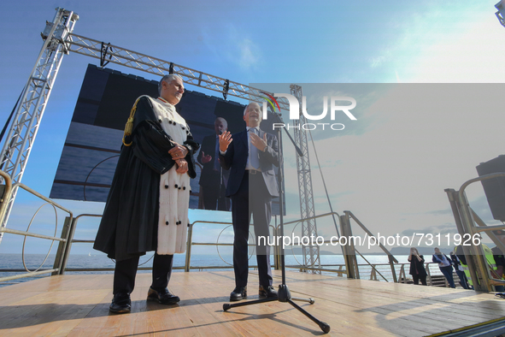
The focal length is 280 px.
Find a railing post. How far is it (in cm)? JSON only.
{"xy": [469, 250], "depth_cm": 298.8}
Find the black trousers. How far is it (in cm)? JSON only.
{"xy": [241, 220], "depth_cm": 255.1}
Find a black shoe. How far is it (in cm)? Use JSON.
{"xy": [162, 296], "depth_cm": 222.6}
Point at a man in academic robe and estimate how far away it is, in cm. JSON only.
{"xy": [149, 195], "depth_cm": 219.8}
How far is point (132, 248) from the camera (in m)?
2.012
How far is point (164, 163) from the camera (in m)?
2.273
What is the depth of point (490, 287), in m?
2.837
